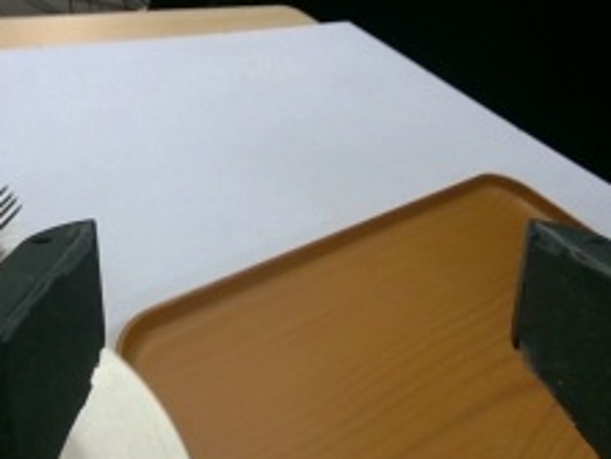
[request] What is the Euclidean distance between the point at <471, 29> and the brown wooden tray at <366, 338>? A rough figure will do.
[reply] 36 in.
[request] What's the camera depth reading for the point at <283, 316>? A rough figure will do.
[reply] 13 in.
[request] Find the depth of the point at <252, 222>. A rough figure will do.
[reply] 15 in.
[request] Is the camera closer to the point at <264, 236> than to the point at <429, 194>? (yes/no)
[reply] Yes.
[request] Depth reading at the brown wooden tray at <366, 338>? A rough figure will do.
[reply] 13 in.
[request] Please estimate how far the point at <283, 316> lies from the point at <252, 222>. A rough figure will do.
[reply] 3 in.
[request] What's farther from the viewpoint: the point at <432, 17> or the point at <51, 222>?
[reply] The point at <432, 17>.
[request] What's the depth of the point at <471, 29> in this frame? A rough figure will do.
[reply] 43 in.
